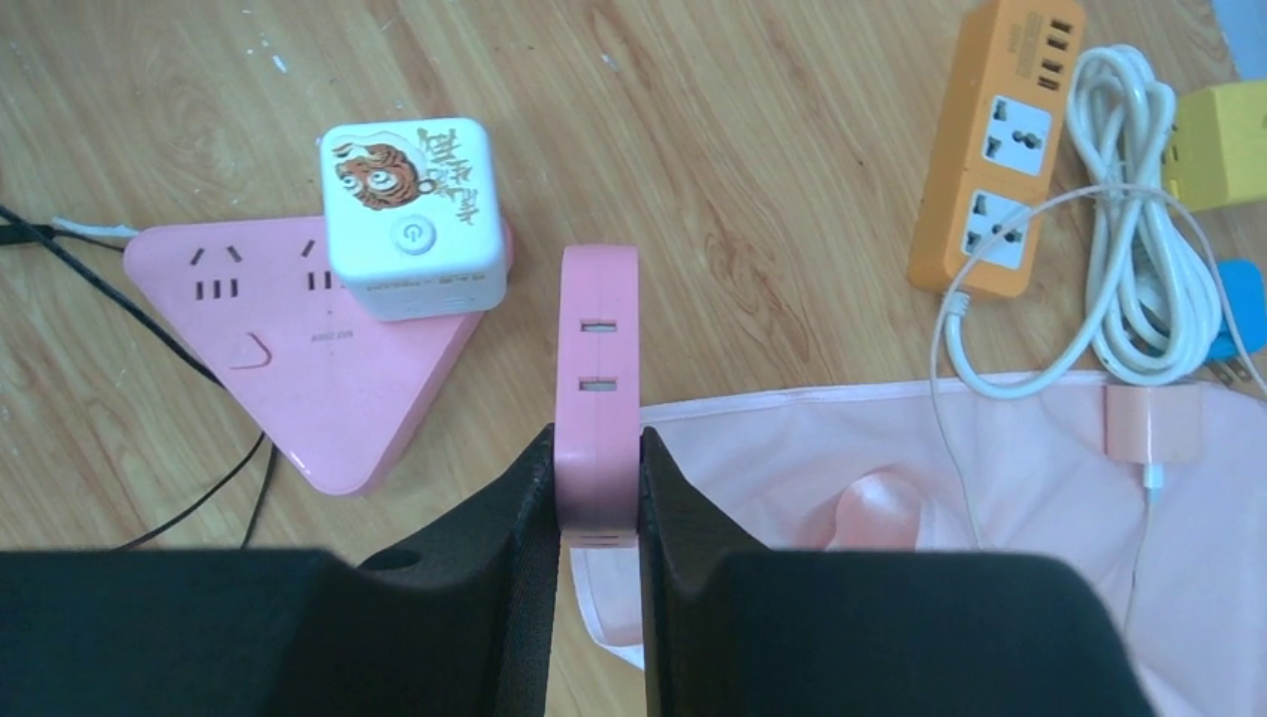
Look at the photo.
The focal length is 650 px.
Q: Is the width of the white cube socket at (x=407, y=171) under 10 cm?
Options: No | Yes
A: Yes
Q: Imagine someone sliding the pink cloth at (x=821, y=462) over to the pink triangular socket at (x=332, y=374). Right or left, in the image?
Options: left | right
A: left
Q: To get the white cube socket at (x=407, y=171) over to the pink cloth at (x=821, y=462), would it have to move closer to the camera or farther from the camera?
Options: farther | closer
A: farther
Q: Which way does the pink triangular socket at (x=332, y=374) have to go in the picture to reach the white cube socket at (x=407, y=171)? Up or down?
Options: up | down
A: up
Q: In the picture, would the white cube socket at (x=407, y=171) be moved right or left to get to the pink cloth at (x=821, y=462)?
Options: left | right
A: right
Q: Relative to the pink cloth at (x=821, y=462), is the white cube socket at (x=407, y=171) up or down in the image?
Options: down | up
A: up
